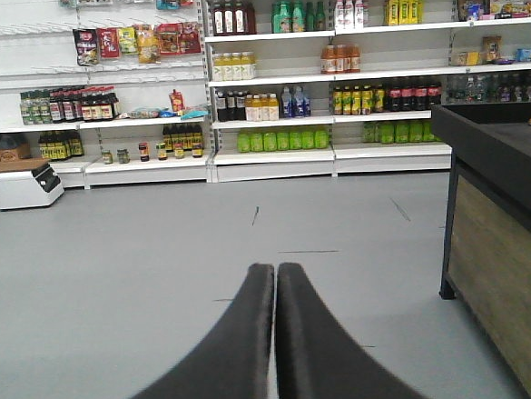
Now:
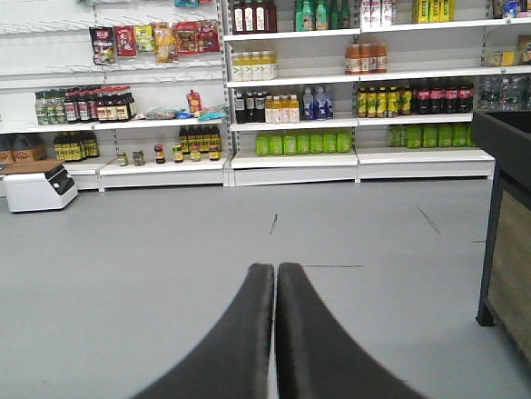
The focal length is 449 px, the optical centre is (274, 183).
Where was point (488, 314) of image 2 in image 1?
[449, 289]
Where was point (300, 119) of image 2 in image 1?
[280, 117]
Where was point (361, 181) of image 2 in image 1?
[338, 175]
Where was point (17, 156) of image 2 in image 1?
[2, 156]
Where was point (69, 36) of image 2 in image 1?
[53, 38]
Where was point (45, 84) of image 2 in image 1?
[30, 85]
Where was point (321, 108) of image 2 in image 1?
[299, 106]
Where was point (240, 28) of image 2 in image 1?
[220, 30]
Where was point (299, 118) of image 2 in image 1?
[279, 116]
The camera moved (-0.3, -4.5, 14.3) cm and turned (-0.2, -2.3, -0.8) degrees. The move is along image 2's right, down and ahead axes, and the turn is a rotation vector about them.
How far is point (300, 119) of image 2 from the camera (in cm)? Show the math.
Same point in image 1: (280, 117)
Lens distortion: small
With the camera's turn undone = (280, 117) rotated by (0.2, 2.3, 0.8) degrees = (299, 116)
Shift in y = 116 - 119 = -3 px, too small to triangulate
Depth by eye ≈ 316.3 cm
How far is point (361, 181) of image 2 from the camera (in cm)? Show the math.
Same point in image 1: (338, 175)
Lens distortion: small
With the camera's turn undone = (338, 175) rotated by (0.2, 2.3, 0.8) degrees = (357, 174)
Shift in y = 174 - 181 = -7 px, too small to triangulate
Depth by eye ≈ 312.8 cm
